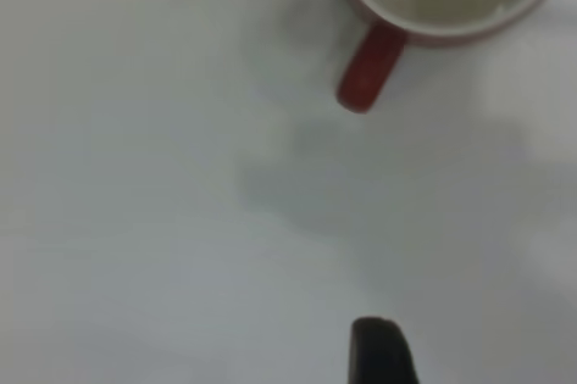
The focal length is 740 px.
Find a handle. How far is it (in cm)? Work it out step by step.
Pixel: (382, 46)
Edge pixels: (354, 58), (387, 76)
Apparent size = √((387 − 354)² + (76 − 58)²) = 38 px
Real size ≈ 1.6 cm
Distance = focal length × real size ÷ apparent size = 740 × 1.6 ÷ 38 = 31.2 cm
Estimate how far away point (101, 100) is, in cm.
39.3
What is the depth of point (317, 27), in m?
0.363
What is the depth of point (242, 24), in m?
0.370
